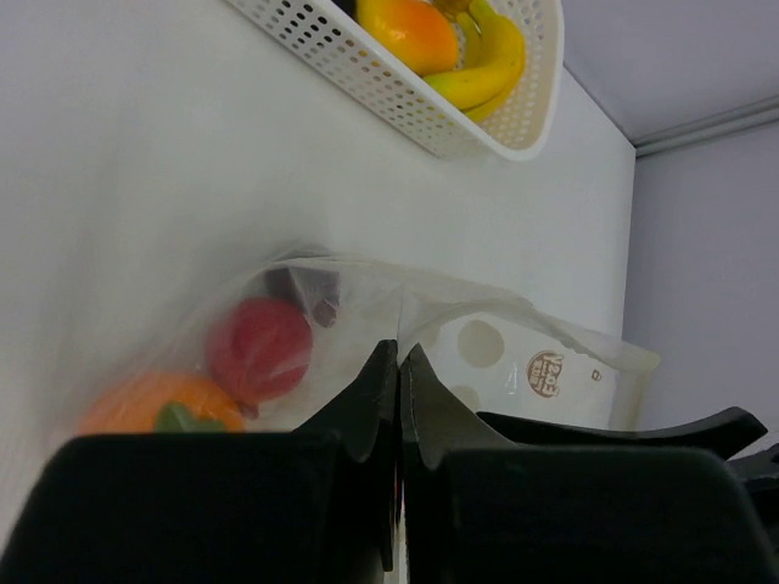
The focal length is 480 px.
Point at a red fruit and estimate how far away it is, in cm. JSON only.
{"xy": [258, 349], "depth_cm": 31.9}
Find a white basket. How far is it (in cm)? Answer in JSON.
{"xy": [314, 29], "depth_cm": 32.5}
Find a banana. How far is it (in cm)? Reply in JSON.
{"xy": [466, 88], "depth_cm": 40.0}
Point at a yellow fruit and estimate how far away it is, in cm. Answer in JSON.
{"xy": [409, 27], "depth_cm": 37.5}
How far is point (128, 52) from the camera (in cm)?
29.4
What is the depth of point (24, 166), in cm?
25.7
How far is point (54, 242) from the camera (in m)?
0.26
